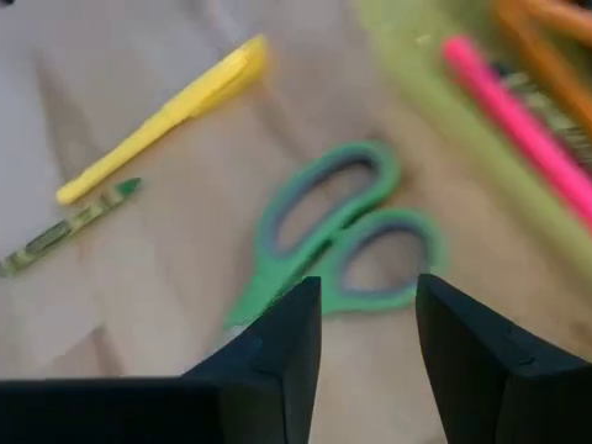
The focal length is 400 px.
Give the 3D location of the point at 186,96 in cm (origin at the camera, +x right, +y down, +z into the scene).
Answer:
(-5.6, -6.5, 21.0)

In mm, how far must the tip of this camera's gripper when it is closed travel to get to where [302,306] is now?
30

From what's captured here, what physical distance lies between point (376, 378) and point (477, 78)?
0.13 metres

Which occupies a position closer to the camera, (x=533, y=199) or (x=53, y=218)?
(x=533, y=199)

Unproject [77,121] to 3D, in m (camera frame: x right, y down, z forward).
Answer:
(-0.128, -0.059, 0.244)

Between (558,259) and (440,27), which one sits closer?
(558,259)

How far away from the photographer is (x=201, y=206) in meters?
0.20

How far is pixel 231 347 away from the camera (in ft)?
0.22

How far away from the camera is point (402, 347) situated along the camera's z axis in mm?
156

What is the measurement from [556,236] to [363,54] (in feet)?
0.39

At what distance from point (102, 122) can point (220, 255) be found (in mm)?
114

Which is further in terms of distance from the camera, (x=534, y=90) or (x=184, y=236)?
(x=184, y=236)

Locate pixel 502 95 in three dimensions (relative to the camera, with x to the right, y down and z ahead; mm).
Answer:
(84, -51, 154)

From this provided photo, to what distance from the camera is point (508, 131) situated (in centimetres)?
15.2

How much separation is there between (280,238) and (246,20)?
12.5cm

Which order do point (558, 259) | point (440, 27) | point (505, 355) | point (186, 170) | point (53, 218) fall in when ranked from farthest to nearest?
point (53, 218) > point (186, 170) > point (440, 27) > point (558, 259) > point (505, 355)

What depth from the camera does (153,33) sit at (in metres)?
0.24

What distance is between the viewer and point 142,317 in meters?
0.20

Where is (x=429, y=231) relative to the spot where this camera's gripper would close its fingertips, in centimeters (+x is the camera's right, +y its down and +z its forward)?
(3.5, -1.5, 5.2)

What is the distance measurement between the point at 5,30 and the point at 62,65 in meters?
0.07

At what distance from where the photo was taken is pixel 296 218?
184 mm

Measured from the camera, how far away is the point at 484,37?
0.17m

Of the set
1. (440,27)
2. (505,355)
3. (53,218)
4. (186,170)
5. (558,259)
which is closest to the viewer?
(505,355)

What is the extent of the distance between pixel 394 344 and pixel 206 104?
0.493 ft

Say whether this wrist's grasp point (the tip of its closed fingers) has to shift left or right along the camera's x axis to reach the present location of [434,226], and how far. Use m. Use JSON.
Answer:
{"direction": "right", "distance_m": 0.038}

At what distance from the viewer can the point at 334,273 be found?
166 mm

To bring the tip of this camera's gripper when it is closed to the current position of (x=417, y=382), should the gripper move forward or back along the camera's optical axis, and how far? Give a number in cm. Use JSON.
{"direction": "forward", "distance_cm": 4.3}
